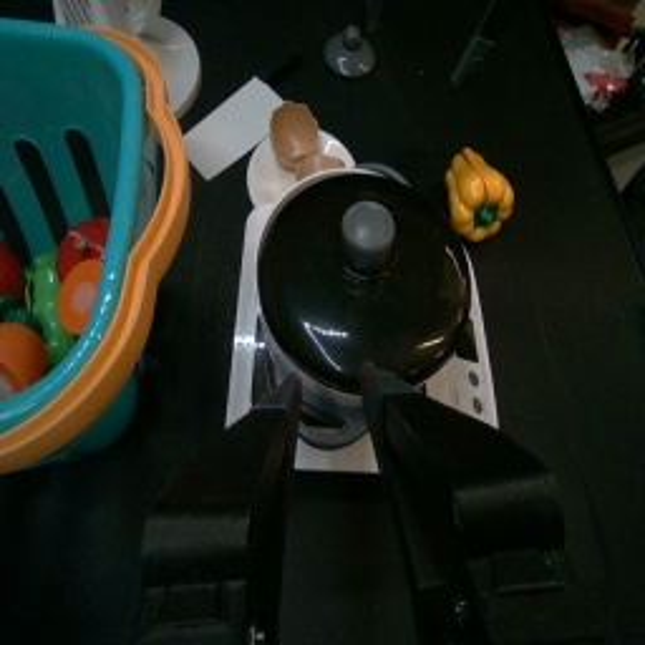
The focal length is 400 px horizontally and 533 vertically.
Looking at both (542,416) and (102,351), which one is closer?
(102,351)

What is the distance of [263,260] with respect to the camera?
0.693ft

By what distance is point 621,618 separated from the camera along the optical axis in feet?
0.839

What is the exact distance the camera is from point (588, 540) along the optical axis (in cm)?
27.2

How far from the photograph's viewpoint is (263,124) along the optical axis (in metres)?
0.393

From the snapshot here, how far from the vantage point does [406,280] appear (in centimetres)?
20.3

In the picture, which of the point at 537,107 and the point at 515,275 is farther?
the point at 537,107

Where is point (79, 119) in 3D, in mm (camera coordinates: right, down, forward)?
(-151, -95, 241)

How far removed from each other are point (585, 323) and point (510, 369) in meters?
0.085

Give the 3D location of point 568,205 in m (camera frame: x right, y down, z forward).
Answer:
(0.243, -0.090, 0.389)

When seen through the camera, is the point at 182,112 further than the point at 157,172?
Yes

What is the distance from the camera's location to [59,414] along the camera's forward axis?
0.443 feet

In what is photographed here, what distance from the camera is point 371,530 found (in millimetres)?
259

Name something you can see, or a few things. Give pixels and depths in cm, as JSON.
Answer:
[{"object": "basket", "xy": [89, 240], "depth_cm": 25.5}, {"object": "lidded pot", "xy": [366, 285], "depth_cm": 20.0}]

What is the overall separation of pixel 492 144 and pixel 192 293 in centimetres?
32.2

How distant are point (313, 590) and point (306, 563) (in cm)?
1.3

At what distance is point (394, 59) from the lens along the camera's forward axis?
0.451m

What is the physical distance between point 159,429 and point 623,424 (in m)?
0.350
